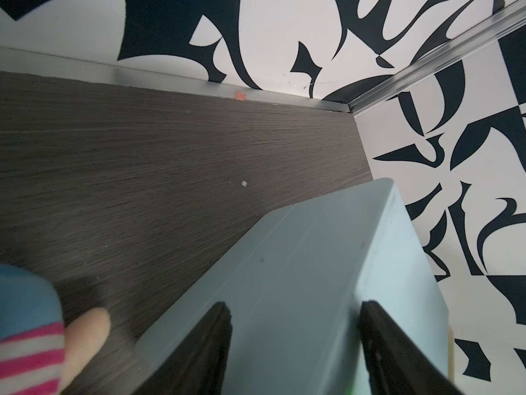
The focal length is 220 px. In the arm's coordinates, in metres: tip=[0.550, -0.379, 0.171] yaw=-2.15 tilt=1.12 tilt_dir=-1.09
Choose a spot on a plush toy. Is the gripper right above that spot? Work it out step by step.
Plush toy: pixel (28, 355)
Where the gripper would land: (251, 312)
Error right in the picture ≈ -0.074 m
Error up in the picture ≈ -0.014 m
Picture right, in the arm's axes = (cos(yaw), sin(yaw)) = (cos(-2.15), sin(-2.15)) = (-0.547, -0.837)
Picture up, in the arm's axes = (-sin(yaw), cos(yaw)) = (0.837, -0.547)
Move = error right × picture right + error up × picture up = -0.074 × (-0.547, -0.837) + (-0.014) × (0.837, -0.547) = (0.029, 0.070) m
Goal = tip + move = (0.550, -0.379) + (0.029, 0.070) = (0.579, -0.309) m
Distance to move = √(0.029² + 0.070²) = 0.076 m
Lined up (within 0.02 m)? 0.076 ≥ 0.02, so no
